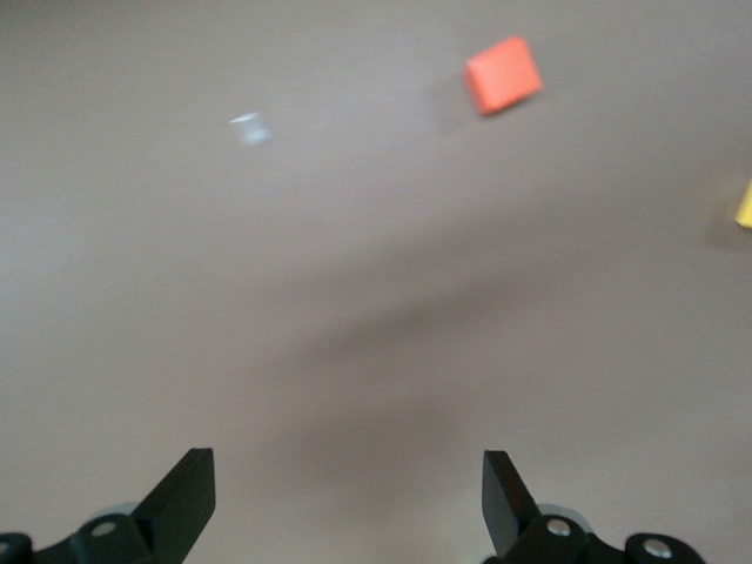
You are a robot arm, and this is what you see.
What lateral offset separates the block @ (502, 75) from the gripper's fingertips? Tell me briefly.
Maybe 12.6 cm right.
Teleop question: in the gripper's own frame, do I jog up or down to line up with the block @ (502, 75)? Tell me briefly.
The gripper should go up.
